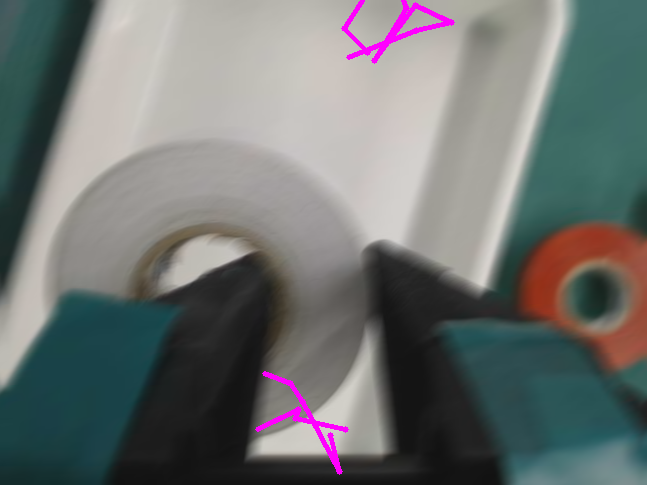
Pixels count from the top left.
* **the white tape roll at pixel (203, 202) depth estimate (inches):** 5.4
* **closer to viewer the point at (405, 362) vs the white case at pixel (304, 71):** point at (405, 362)
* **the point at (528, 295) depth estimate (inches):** 13.2
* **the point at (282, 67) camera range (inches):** 14.2
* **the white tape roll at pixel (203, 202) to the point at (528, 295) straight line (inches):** 9.6
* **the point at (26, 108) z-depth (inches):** 14.0
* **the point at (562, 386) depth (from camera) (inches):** 3.5
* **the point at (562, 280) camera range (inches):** 13.2
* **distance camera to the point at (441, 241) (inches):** 13.8
